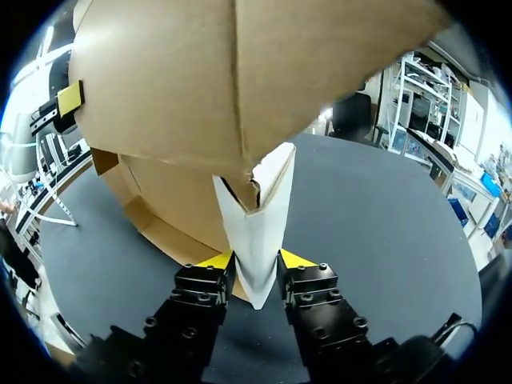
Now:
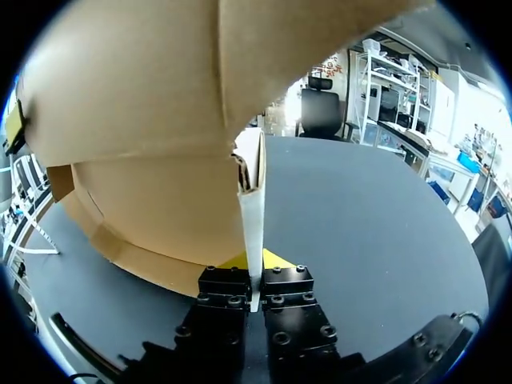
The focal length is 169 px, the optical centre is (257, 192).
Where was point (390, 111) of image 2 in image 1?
[421, 120]
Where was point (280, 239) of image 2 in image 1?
[301, 236]
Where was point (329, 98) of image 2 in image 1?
[361, 99]
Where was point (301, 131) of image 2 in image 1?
[331, 130]
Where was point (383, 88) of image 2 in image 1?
[415, 95]
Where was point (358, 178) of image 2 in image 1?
[382, 185]
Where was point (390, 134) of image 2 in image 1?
[418, 143]
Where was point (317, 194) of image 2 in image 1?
[340, 196]
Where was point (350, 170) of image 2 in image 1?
[375, 177]
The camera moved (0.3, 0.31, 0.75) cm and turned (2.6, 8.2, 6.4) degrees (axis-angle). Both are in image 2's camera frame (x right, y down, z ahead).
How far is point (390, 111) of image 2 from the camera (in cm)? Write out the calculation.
Match in image 1: (421, 120)
Lens distortion: too large to triangulate
Depth by eye ~ 184.5 cm
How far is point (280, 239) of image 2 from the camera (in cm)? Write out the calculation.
Match in image 1: (301, 236)
Lens distortion: small
Without the rotation = (301, 236) rotated by (-2.6, -8.2, -6.4) degrees = (281, 239)
Shift in x = 281 - 280 = 1 px, too small to triangulate
Depth by eye ~ 19.2 cm
